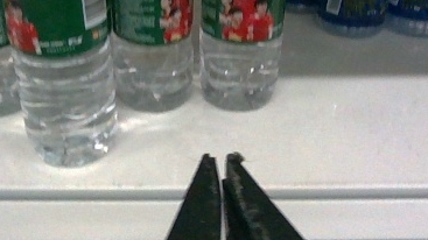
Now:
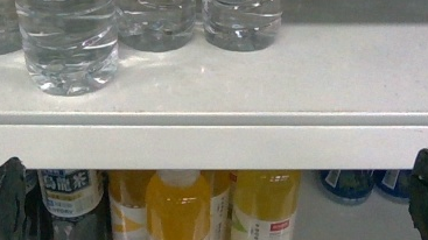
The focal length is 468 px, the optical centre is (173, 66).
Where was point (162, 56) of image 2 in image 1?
[161, 118]
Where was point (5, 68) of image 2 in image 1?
[6, 133]
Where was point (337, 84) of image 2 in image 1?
[331, 150]
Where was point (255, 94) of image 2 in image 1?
[251, 164]
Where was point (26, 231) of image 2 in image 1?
out of view
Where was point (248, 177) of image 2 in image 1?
hidden
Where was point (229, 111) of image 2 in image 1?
hidden
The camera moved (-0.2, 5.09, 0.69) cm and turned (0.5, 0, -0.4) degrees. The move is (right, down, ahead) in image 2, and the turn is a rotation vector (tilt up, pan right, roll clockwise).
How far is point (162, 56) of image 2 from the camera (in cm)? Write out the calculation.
In image 1: (161, 118)
Lens distortion: small
Corrected for the turn = (161, 118) rotated by (-0.5, 0, 0.4) degrees = (161, 122)
Shift in y = 122 − 56 = 66 px
Pixels from centre = 122 − 66 = 56 px
Depth = (focal length × move down − pixels from centre × move ahead) ÷ shift = (468 × 5.09 − 56 × 0.69) ÷ 66 = (2382.12 − 38.64) ÷ 66 = 2343.48 ÷ 66 = 35.5 cm
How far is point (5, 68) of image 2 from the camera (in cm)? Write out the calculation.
In image 1: (6, 133)
Lens distortion: small
Corrected for the turn = (6, 133) rotated by (-0.5, 0, 0.4) degrees = (5, 136)
Shift in y = 136 − 68 = 68 px
Pixels from centre = 136 − 66 = 70 px
Depth = (focal length × move down − pixels from centre × move ahead) ÷ shift = (468 × 5.09 − 70 × 0.69) ÷ 68 = (2382.12 − 48.3) ÷ 68 = 2333.82 ÷ 68 = 34.3 cm
